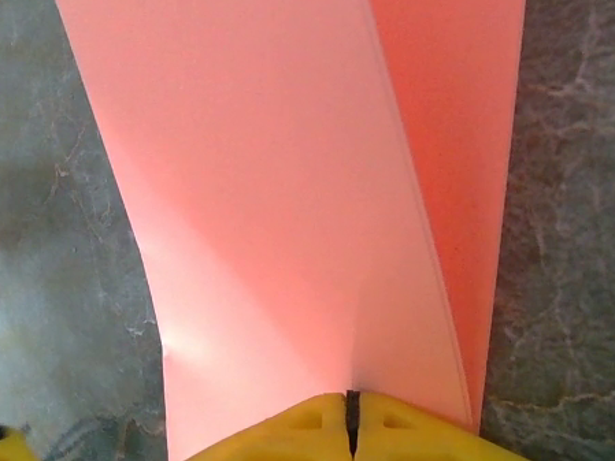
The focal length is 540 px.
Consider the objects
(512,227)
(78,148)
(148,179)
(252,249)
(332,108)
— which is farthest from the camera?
(78,148)

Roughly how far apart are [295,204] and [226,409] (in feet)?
0.195

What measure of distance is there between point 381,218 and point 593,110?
0.036 m

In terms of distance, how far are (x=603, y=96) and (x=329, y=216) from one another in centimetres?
4.9

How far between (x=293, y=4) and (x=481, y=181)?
4.7 cm

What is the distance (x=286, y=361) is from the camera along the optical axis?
10.9cm

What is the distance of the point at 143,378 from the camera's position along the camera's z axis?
171 mm

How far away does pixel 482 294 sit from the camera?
0.240 ft

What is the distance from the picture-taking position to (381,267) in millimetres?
86

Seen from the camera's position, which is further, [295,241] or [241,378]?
[241,378]

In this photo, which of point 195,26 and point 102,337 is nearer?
point 195,26

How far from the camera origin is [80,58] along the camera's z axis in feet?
0.568

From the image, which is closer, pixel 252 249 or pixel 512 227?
pixel 512 227

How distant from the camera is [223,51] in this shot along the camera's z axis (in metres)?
0.111

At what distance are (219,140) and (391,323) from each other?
0.185 feet

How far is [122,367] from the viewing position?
0.601 ft

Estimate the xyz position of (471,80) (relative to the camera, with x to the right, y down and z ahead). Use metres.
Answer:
(0.022, -0.020, 0.069)

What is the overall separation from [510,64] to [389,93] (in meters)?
0.020

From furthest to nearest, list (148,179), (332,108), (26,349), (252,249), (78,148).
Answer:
1. (26,349)
2. (78,148)
3. (148,179)
4. (252,249)
5. (332,108)

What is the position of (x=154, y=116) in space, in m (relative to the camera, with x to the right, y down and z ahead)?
(-0.039, -0.029, 0.140)

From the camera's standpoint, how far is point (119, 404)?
7.49 inches

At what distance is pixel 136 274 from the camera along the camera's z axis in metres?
0.164

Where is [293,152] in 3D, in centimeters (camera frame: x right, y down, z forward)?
(-0.2, -1.4, 9.9)
